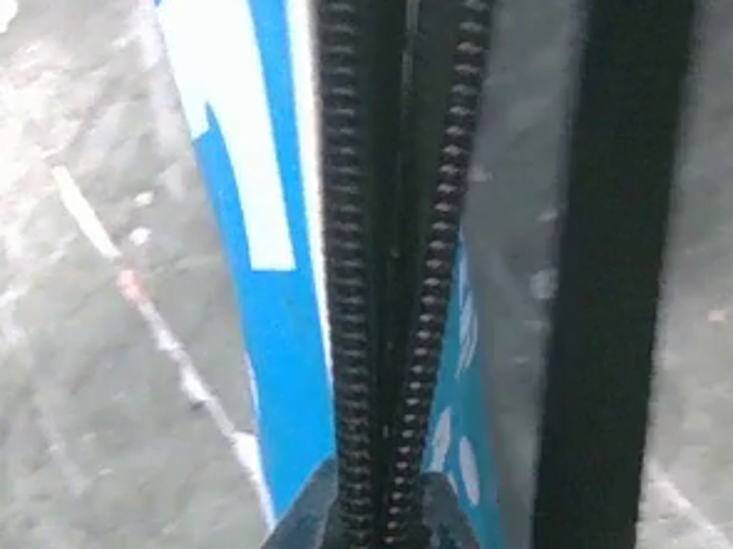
Question: Distance of point (520, 520) from the lens, in inches? A rough figure will do. Just the number.
Answer: 10

Question: Which one is deeper in the image, point (376, 219) or point (31, 257)?
Answer: point (31, 257)

Question: What's the as-the-crow-flies distance from point (31, 257) to point (73, 170), in inches? A rough figure will do. Just the number.
Answer: 1

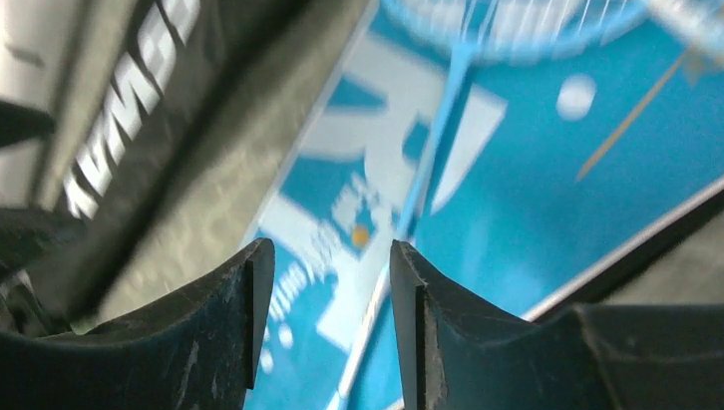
Question: Distance of point (226, 123) from the lens, in inches? A rough figure will do. Just the number.
Answer: 13

Question: Which one is deeper in the image, point (3, 160) or point (275, 51)?
Answer: point (3, 160)

Question: What's the as-the-crow-flies distance from point (226, 123) to point (405, 77), in inches? A rough figure will do. Just the number.
Answer: 6

